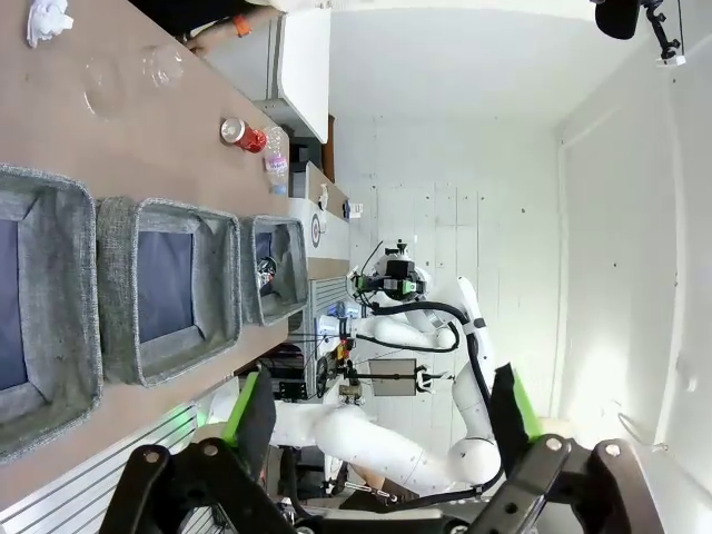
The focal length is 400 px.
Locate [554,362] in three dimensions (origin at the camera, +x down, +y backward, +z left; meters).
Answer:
(0.834, -3.421, -1.829)

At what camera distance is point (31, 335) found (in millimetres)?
306

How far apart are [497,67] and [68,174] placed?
2.79 m

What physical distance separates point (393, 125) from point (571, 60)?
1840 mm

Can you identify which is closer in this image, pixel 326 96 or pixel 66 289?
pixel 66 289

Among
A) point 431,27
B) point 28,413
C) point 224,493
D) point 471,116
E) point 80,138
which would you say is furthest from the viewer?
point 471,116

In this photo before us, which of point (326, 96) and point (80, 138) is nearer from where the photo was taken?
point (80, 138)

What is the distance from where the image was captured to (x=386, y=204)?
365.7 centimetres

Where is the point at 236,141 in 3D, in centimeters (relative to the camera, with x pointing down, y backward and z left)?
(-25.7, -74.0, 24.1)

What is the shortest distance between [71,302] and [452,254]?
11.291 ft

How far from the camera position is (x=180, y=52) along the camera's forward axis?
0.55 meters

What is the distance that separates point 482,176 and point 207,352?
3400mm

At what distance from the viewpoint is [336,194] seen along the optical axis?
2.66m

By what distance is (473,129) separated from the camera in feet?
11.65

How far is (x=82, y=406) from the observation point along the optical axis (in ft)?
1.02

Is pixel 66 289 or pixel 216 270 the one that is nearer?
pixel 66 289

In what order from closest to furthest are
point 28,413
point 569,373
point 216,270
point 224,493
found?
point 224,493 → point 28,413 → point 216,270 → point 569,373

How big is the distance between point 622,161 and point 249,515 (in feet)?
9.77

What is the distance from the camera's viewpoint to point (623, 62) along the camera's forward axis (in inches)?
79.74

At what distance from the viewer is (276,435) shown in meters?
0.91

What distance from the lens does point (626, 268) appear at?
7.476 ft

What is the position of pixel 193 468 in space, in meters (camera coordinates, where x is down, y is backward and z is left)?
(0.051, -0.090, 0.043)

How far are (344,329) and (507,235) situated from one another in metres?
1.93
